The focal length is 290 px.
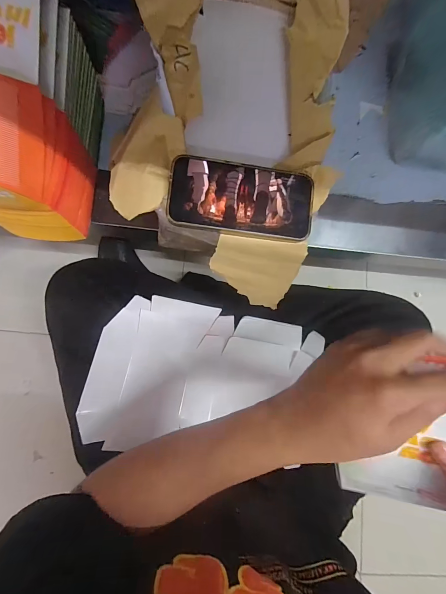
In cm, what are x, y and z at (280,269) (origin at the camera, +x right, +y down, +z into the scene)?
(7.3, -3.4, 37.2)

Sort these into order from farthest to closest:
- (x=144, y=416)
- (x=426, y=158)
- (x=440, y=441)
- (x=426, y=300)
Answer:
1. (x=426, y=300)
2. (x=426, y=158)
3. (x=144, y=416)
4. (x=440, y=441)

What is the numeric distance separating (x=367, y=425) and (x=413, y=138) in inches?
19.84

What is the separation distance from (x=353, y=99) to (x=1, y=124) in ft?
1.708

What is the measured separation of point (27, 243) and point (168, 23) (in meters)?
0.462

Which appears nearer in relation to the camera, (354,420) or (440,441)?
(354,420)

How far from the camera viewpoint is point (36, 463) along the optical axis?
1.746ft

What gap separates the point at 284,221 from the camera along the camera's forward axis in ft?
1.071

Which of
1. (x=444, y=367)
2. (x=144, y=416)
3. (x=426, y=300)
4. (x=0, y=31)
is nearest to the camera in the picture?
(x=444, y=367)

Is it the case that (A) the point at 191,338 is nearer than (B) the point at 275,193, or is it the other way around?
(B) the point at 275,193

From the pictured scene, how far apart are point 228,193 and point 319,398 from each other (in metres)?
0.225

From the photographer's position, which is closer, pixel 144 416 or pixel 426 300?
pixel 144 416

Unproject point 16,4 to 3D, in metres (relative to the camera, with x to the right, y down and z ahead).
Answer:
(-0.189, -0.268, 0.270)

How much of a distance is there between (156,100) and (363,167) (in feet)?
1.133

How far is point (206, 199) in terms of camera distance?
1.046ft

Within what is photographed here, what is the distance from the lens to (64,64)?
0.323 m

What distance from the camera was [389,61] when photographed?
1.659 feet

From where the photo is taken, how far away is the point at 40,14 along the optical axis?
0.905 ft

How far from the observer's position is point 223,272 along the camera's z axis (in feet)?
1.232

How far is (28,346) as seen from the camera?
1.868 feet

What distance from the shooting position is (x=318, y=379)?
0.724 feet

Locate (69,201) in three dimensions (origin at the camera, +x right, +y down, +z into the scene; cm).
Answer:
(-18.3, -11.4, 35.2)

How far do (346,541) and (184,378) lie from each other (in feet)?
1.617
